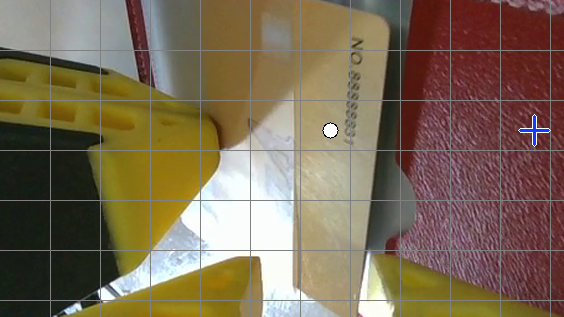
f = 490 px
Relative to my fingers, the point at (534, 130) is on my right.
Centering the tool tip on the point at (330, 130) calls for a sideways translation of 0.3 cm right.
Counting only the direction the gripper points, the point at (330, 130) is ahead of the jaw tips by 3.0 cm.
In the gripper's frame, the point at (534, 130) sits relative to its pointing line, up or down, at 3.0 cm up.
